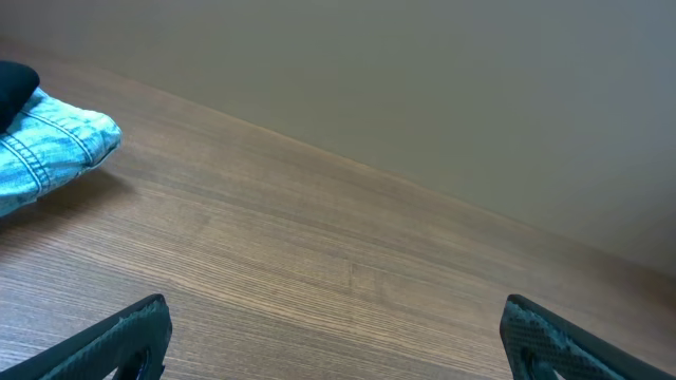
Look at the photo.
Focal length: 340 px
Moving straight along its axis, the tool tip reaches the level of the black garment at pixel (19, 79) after 0.22 m.
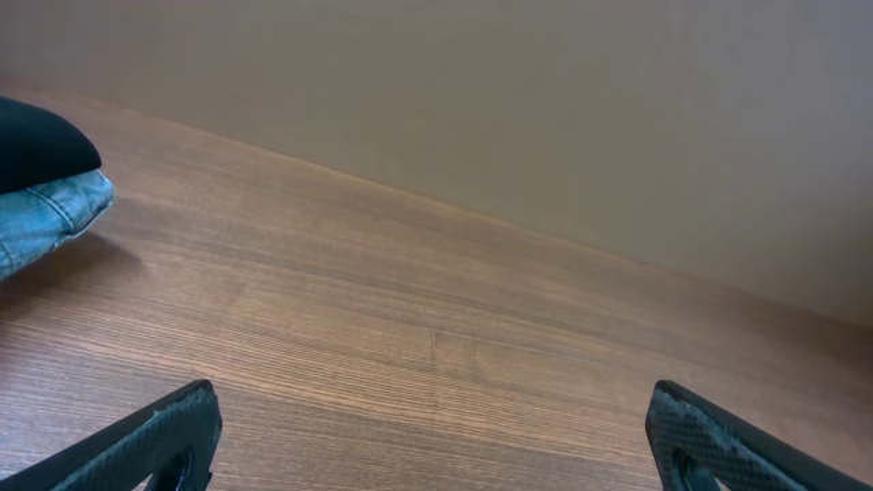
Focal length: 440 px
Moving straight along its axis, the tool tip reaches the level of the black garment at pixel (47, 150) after 0.20 m.
